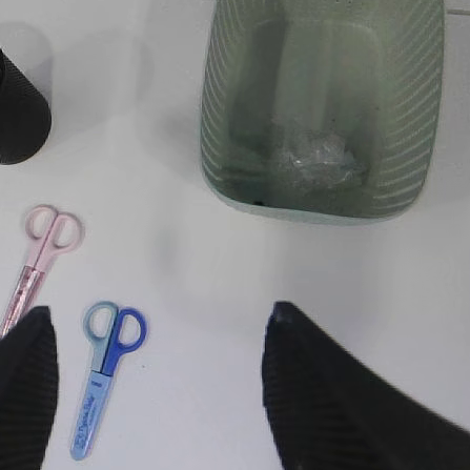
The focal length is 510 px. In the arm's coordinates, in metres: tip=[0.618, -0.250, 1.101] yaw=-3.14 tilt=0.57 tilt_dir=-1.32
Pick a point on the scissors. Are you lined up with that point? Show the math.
Scissors: at (109, 348)
Spot straight below the gripper: (208, 287)
Offset right in the image: about -0.082 m
Offset up in the image: about -0.050 m
Image right, in the arm's axes = (cos(yaw), sin(yaw)) = (cos(-3.14), sin(-3.14)) = (-1.000, -0.002)
Image up, in the arm's axes = (-sin(yaw), cos(yaw)) = (0.002, -1.000)
Move = offset right * image right + offset up * image up = -0.082 * (-1.000, -0.002) + (-0.050) * (0.002, -1.000) = (0.082, 0.050) m
Goal = tip + move = (0.618, -0.250) + (0.082, 0.050) = (0.700, -0.200) m
Length of the move = sqrt(0.082^2 + 0.050^2) = 0.096 m
Lined up (within 0.02 m)? 0.096 >= 0.02, so no
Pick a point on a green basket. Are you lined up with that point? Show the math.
Green basket: at (322, 64)
Spot straight below the gripper: (208, 287)
Offset right in the image: about 0.100 m
Offset up in the image: about 0.190 m
Image right, in the arm's axes = (cos(yaw), sin(yaw)) = (cos(-3.14), sin(-3.14)) = (-1.000, -0.002)
Image up, in the arm's axes = (-sin(yaw), cos(yaw)) = (0.002, -1.000)
Move = offset right * image right + offset up * image up = 0.100 * (-1.000, -0.002) + 0.190 * (0.002, -1.000) = (-0.100, -0.190) m
Goal = tip + move = (0.618, -0.250) + (-0.100, -0.190) = (0.518, -0.440) m
Length of the move = sqrt((-0.100)^2 + (-0.190)^2) = 0.215 m
Lined up (within 0.02 m)? 0.215 >= 0.02, so no
